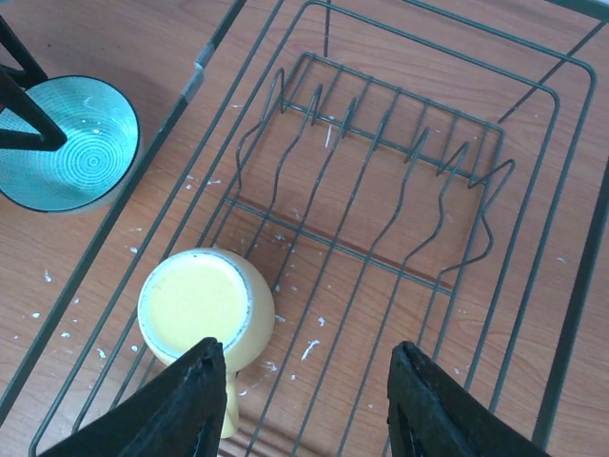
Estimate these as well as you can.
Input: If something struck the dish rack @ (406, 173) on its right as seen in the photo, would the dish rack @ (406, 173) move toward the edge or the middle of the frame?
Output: The middle
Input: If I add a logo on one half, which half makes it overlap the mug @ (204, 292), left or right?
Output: Left
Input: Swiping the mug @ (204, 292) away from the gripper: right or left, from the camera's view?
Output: Left
